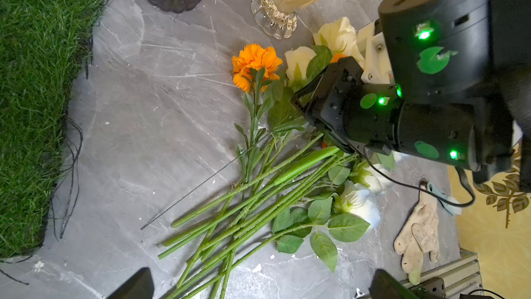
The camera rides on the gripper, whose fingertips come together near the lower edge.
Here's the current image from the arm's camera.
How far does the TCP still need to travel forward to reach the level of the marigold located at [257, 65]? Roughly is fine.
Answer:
11 in
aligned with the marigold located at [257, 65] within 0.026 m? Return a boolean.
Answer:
false
